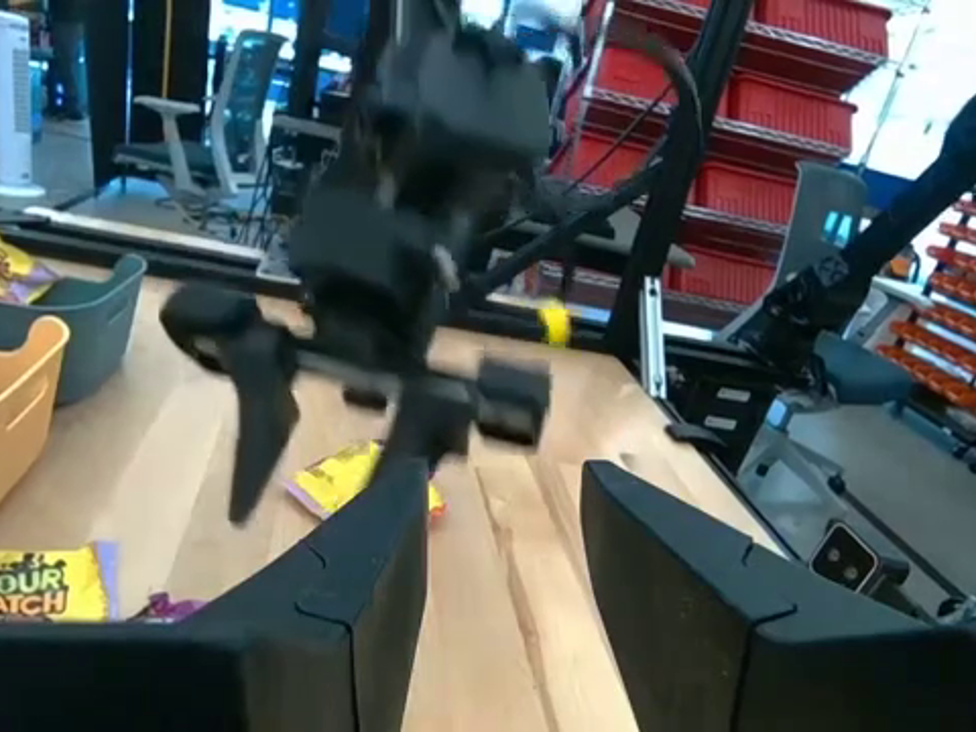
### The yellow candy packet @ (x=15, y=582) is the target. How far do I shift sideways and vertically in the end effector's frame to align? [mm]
Left: 210 mm, down: 133 mm

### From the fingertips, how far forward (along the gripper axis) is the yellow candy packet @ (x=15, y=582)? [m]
0.147 m

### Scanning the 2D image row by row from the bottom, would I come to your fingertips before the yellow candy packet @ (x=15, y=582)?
No

